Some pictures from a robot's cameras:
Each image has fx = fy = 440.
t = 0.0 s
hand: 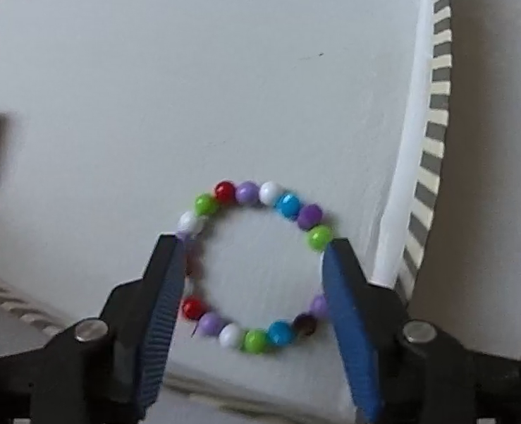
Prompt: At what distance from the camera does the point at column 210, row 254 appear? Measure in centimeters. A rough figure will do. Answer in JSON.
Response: {"result_cm": 17}

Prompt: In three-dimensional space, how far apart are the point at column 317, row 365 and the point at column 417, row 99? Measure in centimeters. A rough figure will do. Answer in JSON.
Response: {"result_cm": 12}

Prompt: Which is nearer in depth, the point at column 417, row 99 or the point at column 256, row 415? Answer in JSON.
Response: {"result": "point at column 256, row 415"}

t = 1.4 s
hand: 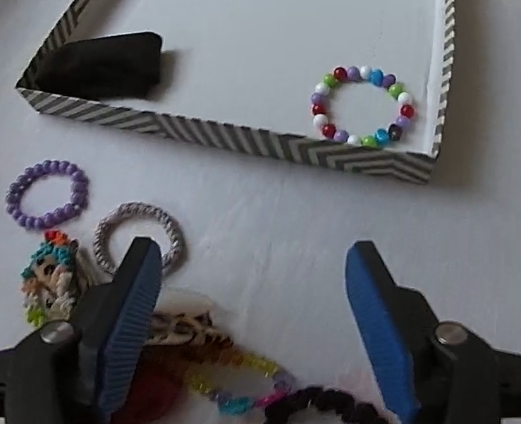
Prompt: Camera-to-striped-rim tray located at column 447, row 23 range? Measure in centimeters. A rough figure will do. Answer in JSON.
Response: {"result_cm": 26}

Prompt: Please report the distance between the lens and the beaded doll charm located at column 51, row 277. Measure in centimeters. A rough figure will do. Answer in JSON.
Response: {"result_cm": 25}

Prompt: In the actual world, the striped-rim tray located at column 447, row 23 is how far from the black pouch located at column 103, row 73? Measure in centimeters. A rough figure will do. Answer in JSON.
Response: {"result_cm": 26}

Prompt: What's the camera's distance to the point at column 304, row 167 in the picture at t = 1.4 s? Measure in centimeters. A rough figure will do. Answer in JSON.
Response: {"result_cm": 27}

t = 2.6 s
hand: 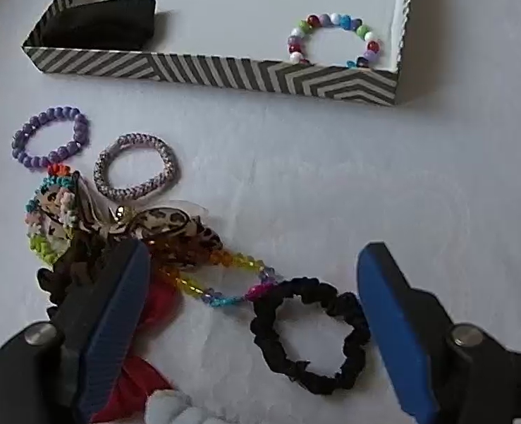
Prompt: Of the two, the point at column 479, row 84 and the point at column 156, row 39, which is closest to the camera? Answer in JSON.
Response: {"result": "point at column 479, row 84"}

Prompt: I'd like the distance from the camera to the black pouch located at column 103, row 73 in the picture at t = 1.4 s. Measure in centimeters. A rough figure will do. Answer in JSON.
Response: {"result_cm": 31}

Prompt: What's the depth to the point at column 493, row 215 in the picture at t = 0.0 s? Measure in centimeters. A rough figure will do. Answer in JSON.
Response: {"result_cm": 16}

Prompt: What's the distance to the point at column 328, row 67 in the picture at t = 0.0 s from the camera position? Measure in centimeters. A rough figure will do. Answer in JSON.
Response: {"result_cm": 19}

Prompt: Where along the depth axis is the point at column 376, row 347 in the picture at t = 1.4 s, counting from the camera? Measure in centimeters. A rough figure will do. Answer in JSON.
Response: {"result_cm": 9}

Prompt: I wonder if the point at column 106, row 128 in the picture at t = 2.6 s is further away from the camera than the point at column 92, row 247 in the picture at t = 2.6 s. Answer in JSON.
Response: {"result": true}

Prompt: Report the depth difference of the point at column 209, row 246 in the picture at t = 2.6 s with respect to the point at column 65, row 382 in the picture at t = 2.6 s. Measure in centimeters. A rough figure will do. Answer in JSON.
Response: {"result_cm": 18}

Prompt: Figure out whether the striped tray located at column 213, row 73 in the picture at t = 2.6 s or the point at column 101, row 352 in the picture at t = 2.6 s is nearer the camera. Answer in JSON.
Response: {"result": "point at column 101, row 352 in the picture at t = 2.6 s"}

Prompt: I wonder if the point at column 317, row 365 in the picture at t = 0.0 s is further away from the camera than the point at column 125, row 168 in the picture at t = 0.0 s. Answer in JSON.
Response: {"result": false}

